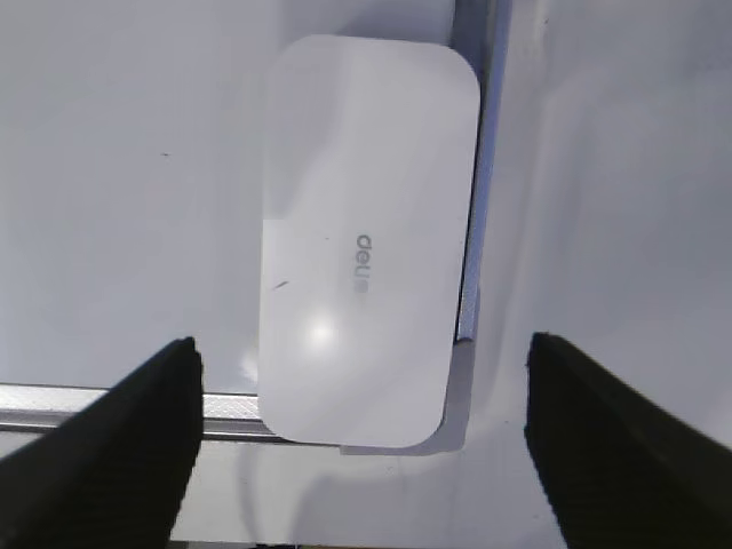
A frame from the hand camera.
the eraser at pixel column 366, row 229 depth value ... 168 mm
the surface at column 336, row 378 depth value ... 182 mm
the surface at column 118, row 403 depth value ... 90 mm
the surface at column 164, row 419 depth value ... 99 mm
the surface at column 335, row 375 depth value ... 182 mm
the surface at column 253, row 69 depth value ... 186 mm
